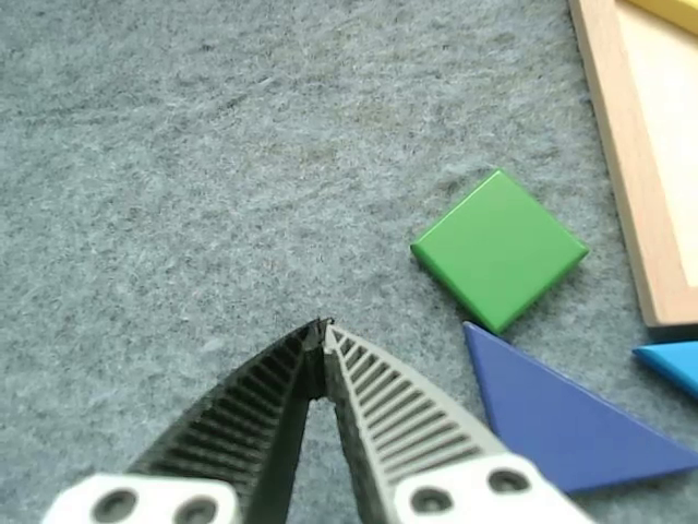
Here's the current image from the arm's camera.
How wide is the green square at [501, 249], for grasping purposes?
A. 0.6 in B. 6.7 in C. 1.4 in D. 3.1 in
C.

